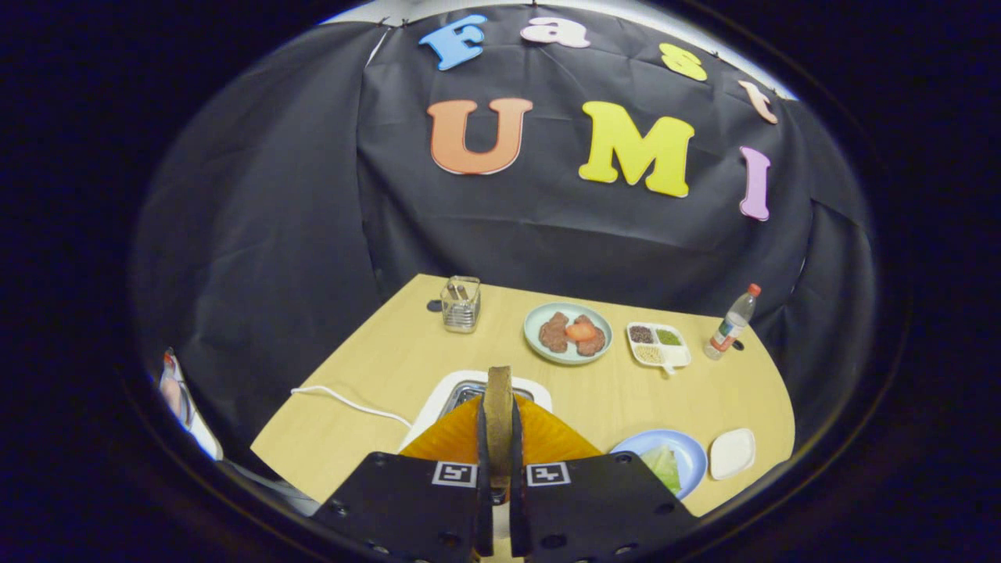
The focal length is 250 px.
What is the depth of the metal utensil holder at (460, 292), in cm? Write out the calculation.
Real size ≈ 7.9 cm
Opposite edges: (442, 304), (480, 304)
Apparent size = 480 − 442 = 38 px
Distance from the camera = focal length × real size / apparent size = 250 × 7.9 / 38 = 52.0 cm
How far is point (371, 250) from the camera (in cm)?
85.7
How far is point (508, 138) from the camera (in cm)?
62.4
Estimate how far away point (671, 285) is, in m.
0.737
